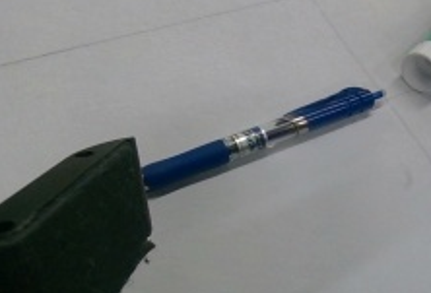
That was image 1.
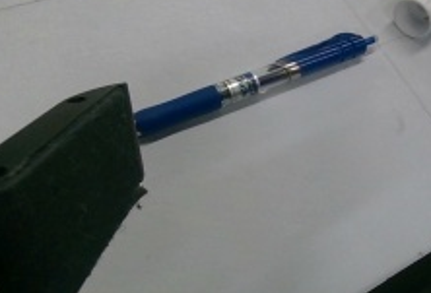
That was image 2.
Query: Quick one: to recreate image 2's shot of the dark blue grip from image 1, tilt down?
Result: Yes.
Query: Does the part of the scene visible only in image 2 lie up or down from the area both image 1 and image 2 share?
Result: Down.
